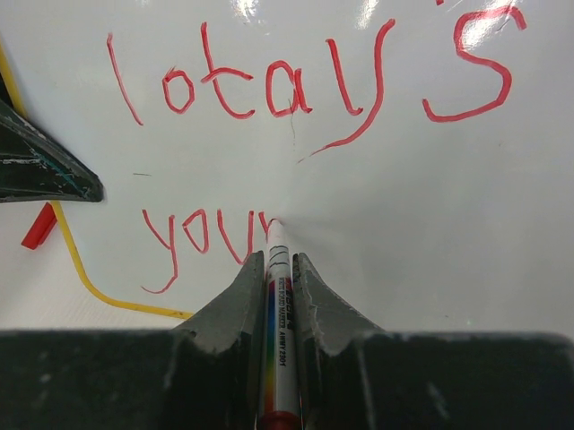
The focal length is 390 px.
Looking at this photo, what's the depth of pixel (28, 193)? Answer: Approximately 223 mm.
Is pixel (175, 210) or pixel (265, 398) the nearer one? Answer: Pixel (265, 398).
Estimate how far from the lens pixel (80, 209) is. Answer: It's about 244 mm away.
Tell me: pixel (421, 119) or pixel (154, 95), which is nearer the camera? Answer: Pixel (421, 119) is nearer the lens.
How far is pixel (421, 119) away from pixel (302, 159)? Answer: Roughly 57 mm.
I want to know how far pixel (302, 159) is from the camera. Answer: The depth is 190 mm.
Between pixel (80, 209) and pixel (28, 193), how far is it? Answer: Approximately 30 mm.
